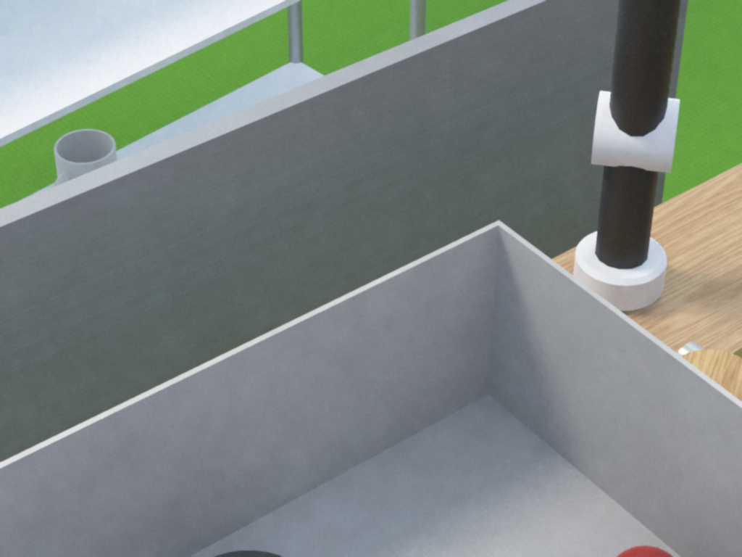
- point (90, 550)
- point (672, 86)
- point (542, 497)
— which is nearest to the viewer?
point (90, 550)

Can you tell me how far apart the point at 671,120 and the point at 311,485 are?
1.292ft

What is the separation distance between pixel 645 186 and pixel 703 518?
0.306 m

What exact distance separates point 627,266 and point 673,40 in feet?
0.748

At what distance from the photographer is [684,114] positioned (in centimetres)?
300.4

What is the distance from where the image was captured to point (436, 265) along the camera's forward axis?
4.291 ft

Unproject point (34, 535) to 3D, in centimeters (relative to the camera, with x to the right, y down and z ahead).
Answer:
(-21.8, 16.6, 119.0)

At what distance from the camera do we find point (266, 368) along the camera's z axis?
1249 mm

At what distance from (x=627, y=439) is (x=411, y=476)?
0.168 m

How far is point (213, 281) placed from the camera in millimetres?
1552

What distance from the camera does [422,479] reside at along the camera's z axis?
4.476 ft

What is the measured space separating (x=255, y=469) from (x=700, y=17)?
6.989 ft

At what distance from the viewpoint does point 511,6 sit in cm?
162.3

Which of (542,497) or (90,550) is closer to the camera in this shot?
(90,550)

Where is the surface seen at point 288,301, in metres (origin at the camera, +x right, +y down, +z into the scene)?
(-0.073, 0.020, 1.627)

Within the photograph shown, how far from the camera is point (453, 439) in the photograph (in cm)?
139.6

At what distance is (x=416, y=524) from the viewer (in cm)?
132.9

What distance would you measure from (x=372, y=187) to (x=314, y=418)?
1.169 ft

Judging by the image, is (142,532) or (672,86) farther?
(672,86)

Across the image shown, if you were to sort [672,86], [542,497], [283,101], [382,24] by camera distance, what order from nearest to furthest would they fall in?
[542,497], [283,101], [672,86], [382,24]

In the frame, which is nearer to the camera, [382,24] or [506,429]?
[506,429]

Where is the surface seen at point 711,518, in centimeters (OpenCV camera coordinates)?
(23.3, 16.4, 125.7)

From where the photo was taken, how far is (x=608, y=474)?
1341 millimetres
